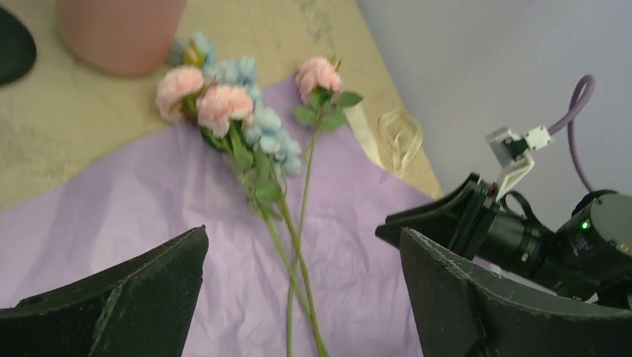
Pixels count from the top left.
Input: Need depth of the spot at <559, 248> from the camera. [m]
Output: 0.286 metres
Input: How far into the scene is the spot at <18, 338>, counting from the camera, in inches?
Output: 2.2 inches
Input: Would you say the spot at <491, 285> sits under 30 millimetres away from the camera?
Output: No
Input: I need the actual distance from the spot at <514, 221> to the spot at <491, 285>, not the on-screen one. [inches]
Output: 11.2 inches
